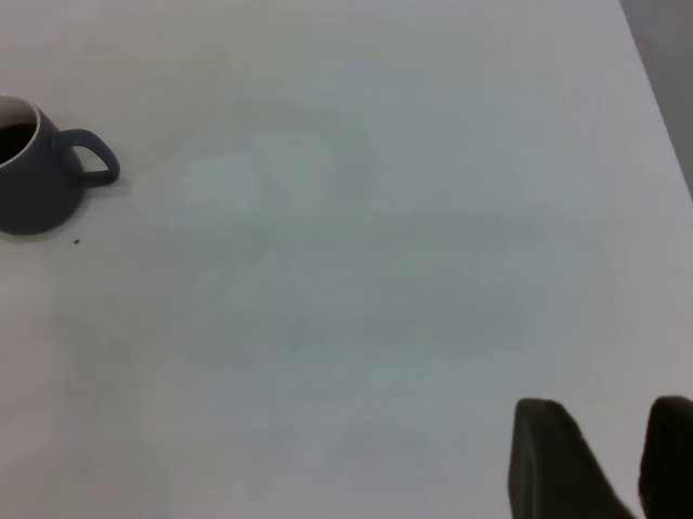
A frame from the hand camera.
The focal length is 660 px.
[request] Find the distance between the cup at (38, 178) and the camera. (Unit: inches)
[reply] It's about 20.9 in away.
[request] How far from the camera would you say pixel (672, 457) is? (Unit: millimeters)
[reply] That's 116 mm.
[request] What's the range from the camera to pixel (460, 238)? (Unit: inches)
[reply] The camera is 21.9 in from pixel (460, 238).
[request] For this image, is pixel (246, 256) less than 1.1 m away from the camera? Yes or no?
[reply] yes
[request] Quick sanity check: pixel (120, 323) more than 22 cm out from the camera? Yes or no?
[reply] yes
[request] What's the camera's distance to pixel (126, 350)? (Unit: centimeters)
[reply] Estimated at 51.6 cm.
